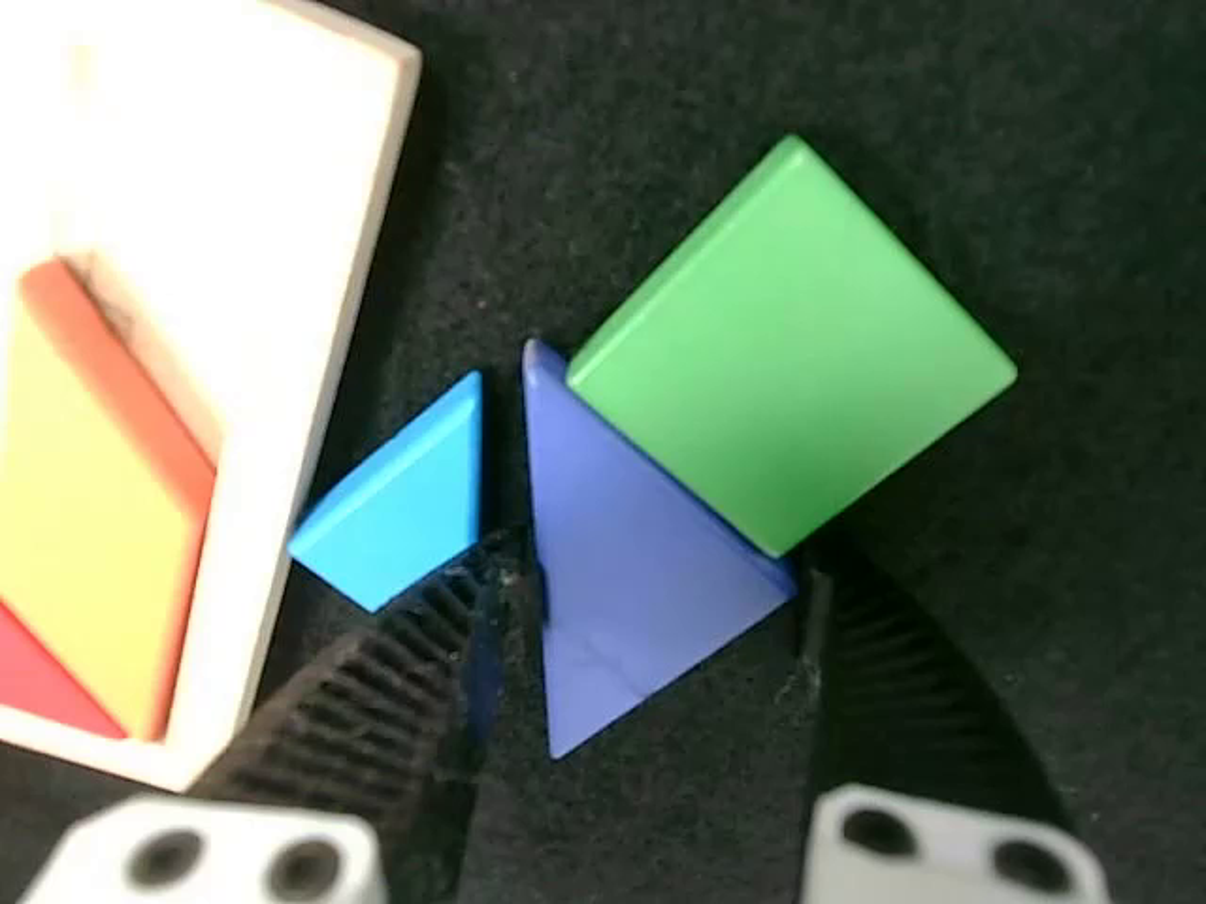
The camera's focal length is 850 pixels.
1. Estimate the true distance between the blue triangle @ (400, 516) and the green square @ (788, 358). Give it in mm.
52
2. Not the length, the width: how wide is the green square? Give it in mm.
35
